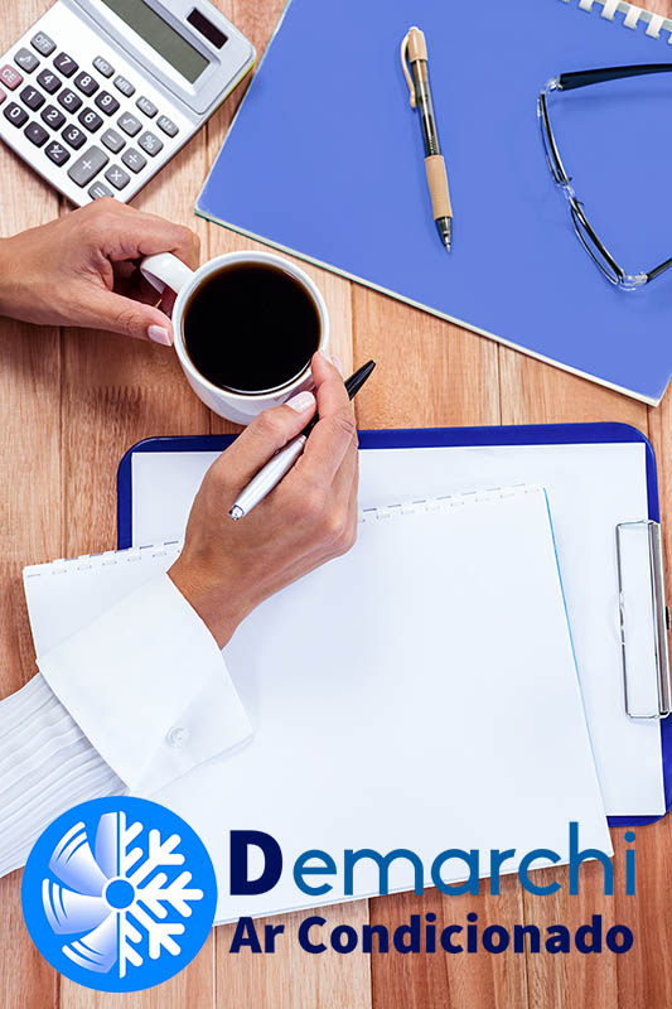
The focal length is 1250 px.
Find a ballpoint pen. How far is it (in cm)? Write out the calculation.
Pixel: (429, 129)
Opposite edges: (411, 28), (449, 250)
Size in the image = √((449 − 411)² + (250 − 28)²) = 225 px
Physical size ≈ 13.3 cm
Depth = focal length × physical size / size in the image = 1250 × 13.3 / 225 = 73.9 cm
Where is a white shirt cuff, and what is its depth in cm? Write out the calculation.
Pixel: (149, 686)
Opposite edges: (101, 618), (199, 762)
Size in the image = √((199 − 101)² + (762 − 618)²) = 174 px
Physical size ≈ 9.2 cm
Depth = focal length × physical size / size in the image = 1250 × 9.2 / 174 = 66.1 cm
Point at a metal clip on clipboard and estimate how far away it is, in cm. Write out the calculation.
Pixel: (642, 618)
Opposite edges: (637, 522), (649, 717)
Size in the image = √((649 − 637)² + (717 − 522)²) = 195 px
Physical size ≈ 11.4 cm
Depth = focal length × physical size / size in the image = 1250 × 11.4 / 195 = 73.1 cm
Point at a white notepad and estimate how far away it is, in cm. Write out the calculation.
Pixel: (388, 695)
Opposite edges: (35, 645), (580, 700)
Size in the image = √((580 − 35)² + (700 − 645)²) = 548 px
Physical size ≈ 31.7 cm
Depth = focal length × physical size / size in the image = 1250 × 31.7 / 548 = 72.3 cm
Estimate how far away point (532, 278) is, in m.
0.742
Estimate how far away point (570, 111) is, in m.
0.748
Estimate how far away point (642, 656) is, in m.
0.729
